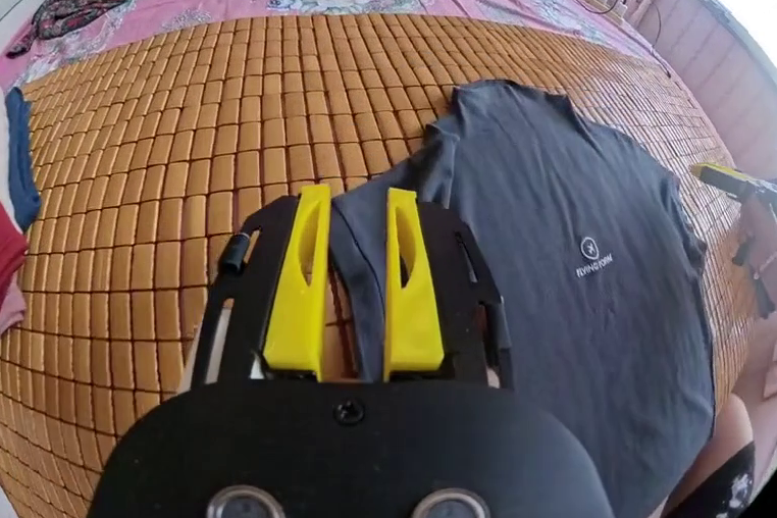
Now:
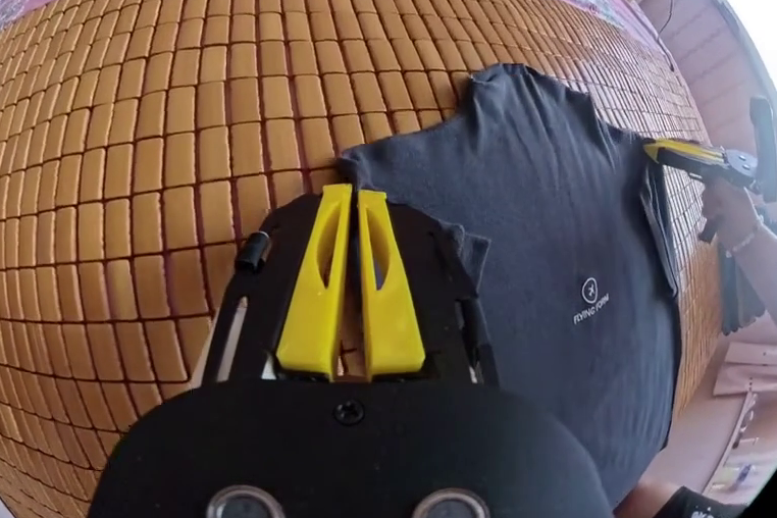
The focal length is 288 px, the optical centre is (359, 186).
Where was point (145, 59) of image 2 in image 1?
[222, 81]
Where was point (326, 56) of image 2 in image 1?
[350, 81]
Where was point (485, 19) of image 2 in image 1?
[470, 51]
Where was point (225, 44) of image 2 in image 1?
[279, 73]
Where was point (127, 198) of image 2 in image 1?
[209, 161]
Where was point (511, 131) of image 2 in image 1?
[494, 124]
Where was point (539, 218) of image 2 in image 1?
[525, 183]
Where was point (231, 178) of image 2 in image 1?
[286, 149]
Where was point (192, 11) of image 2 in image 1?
[254, 53]
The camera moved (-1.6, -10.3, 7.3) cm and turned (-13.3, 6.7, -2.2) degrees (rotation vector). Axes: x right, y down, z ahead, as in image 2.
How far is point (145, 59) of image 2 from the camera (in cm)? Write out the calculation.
In image 1: (222, 81)
Lens distortion: too large to triangulate
Depth ≈ 20.8 cm
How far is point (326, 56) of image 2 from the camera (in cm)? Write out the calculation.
In image 1: (350, 81)
Lens distortion: too large to triangulate
Depth ≈ 25.2 cm
